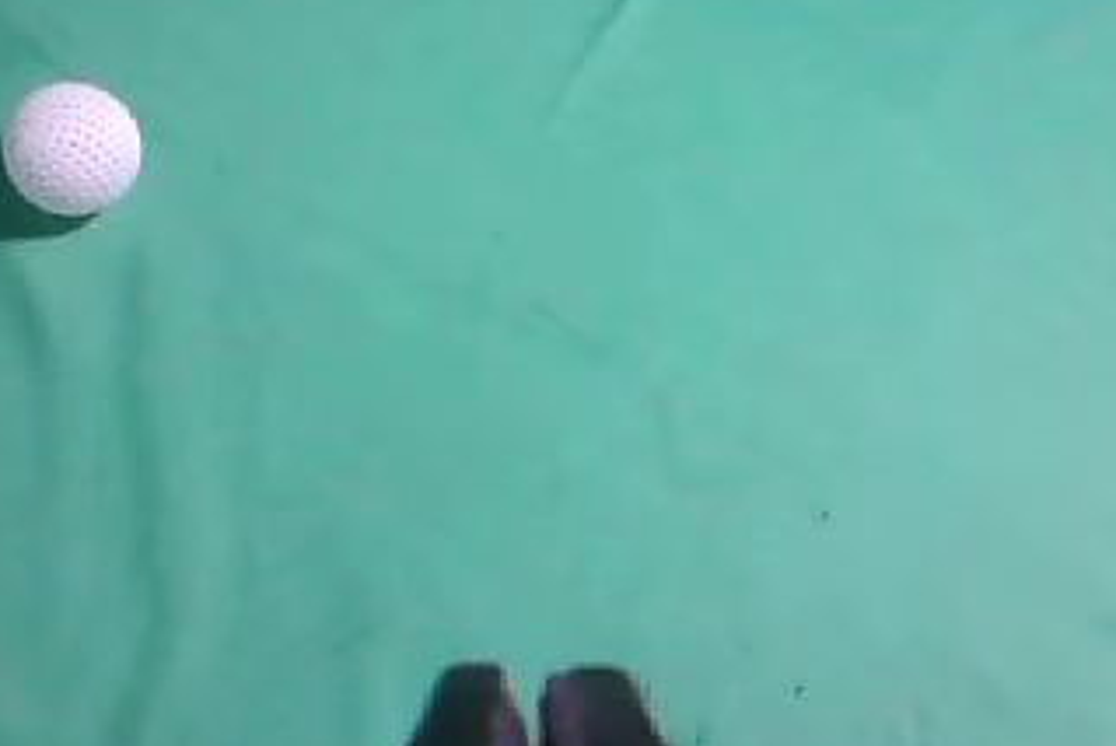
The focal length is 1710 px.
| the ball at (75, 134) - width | 4.0 cm |
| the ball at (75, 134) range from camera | 51.7 cm |
